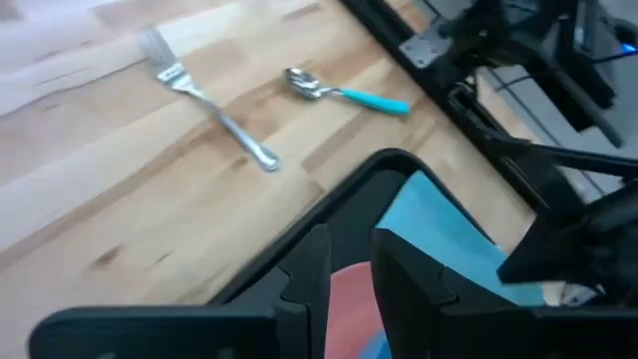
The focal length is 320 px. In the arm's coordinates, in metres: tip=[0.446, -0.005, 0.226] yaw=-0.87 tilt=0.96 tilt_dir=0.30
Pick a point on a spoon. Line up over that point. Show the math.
Spoon: at (306, 85)
Spot straight below the gripper: (213, 313)
Gap right in the image ≈ 0.065 m
Gap up in the image ≈ 0.265 m
Image right, in the arm's axes = (cos(yaw), sin(yaw)) = (cos(-0.87), sin(-0.87)) = (0.645, -0.764)
Image up, in the arm's axes = (-sin(yaw), cos(yaw)) = (0.764, 0.645)
Move = gap right · image right + gap up · image up = 0.065 · (0.645, -0.764) + 0.265 · (0.764, 0.645) = (0.244, 0.121) m
Goal = tip + move = (0.446, -0.005) + (0.244, 0.121) = (0.690, 0.116) m
Distance to move = √(0.244² + 0.121²) = 0.272 m
Lined up already (within 0.02 m)? 0.272 ≥ 0.02, so no
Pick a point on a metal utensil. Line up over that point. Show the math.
Metal utensil: at (169, 70)
Spot straight below the gripper: (213, 313)
Gap right in the image ≈ -0.085 m
Gap up in the image ≈ 0.236 m
Image right, in the arm's axes = (cos(yaw), sin(yaw)) = (cos(-0.87), sin(-0.87)) = (0.645, -0.764)
Image up, in the arm's axes = (-sin(yaw), cos(yaw)) = (0.764, 0.645)
Move = gap right · image right + gap up · image up = -0.085 · (0.645, -0.764) + 0.236 · (0.764, 0.645) = (0.125, 0.217) m
Goal = tip + move = (0.446, -0.005) + (0.125, 0.217) = (0.571, 0.212) m
Distance to move = √(0.125² + 0.217²) = 0.250 m
Lined up already (within 0.02 m)? 0.250 ≥ 0.02, so no
